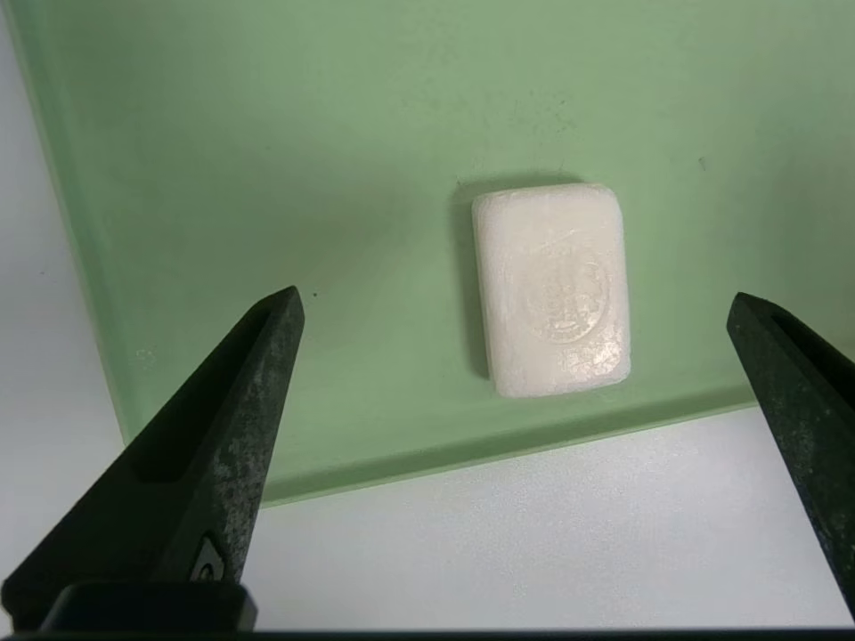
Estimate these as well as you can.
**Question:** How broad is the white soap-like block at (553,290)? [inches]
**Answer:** 2.4

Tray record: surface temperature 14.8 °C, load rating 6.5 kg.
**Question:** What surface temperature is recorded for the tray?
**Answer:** The tray's recorded surface temperature is 14.8 °C.

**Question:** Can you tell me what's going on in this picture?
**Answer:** A pale, rounded rectangular block with a stamped emblem sits on a green tray over a whitish surface, with two dark gripper fingers on either side.

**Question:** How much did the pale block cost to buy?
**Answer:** Can't tell from the photo.

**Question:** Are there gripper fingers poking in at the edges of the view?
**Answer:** Yes, a dark finger reaches in from each side.

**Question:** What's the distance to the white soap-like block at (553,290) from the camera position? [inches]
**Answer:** 9.2

